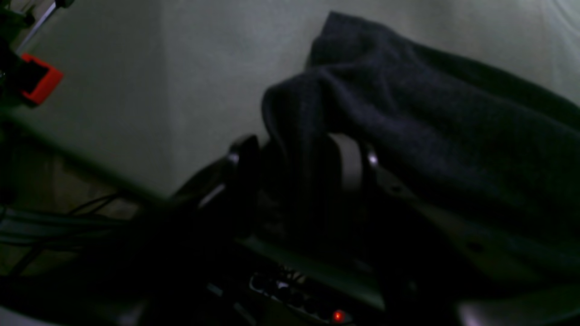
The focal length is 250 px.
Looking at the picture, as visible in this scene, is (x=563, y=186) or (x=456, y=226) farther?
(x=563, y=186)

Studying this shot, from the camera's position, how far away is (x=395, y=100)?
0.13 m

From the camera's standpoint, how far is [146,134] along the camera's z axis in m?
0.16

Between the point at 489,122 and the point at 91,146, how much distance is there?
23.4cm

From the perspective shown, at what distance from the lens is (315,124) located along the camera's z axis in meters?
0.12

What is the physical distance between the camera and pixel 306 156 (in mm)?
116

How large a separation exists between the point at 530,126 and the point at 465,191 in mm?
44

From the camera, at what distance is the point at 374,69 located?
129 millimetres

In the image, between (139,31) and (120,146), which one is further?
(139,31)

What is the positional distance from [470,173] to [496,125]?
0.03 meters

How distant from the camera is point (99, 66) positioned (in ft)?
0.60

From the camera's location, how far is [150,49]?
18.5cm

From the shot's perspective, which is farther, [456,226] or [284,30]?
[284,30]

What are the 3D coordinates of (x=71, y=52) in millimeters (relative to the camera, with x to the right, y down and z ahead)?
(-177, -90, 192)

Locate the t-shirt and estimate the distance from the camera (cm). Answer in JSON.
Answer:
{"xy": [430, 113], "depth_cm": 12.4}

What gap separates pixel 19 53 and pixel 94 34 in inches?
2.65

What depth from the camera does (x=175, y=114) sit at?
0.539ft

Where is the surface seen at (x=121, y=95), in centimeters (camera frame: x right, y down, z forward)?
(-12.3, -5.0, 17.4)
